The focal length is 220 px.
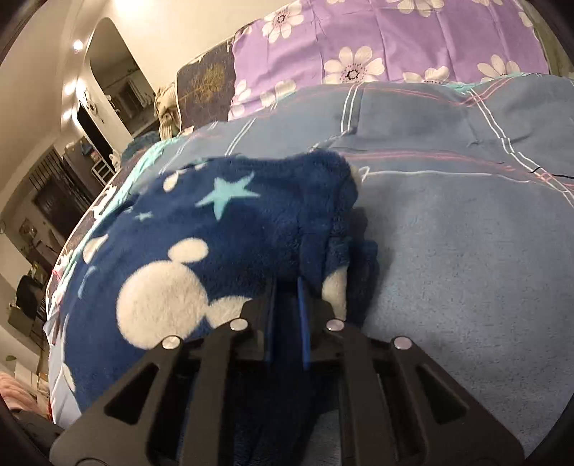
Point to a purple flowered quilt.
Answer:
[376,47]

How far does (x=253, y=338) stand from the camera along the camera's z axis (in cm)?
7.1

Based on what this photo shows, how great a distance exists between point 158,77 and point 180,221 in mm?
1877

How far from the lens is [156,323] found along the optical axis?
8.9cm

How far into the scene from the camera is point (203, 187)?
0.569 feet

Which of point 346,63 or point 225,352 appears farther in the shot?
point 346,63

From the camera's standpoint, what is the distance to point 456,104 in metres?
0.311

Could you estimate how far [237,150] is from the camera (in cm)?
49.9

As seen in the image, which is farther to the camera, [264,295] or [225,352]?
[264,295]

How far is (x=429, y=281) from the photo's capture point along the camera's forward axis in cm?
8.9

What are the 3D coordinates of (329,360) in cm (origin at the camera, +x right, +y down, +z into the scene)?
(1.4, 4.4, 6.2)

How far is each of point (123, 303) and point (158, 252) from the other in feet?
0.142

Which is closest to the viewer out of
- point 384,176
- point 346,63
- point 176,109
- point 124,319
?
point 124,319

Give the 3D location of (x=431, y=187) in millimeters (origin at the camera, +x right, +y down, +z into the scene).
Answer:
(102, -28, 131)

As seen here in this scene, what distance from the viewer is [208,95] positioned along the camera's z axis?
100.0 centimetres

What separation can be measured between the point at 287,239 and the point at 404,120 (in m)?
0.366

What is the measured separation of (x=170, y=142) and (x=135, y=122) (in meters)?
3.223

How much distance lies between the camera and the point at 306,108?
0.437 m
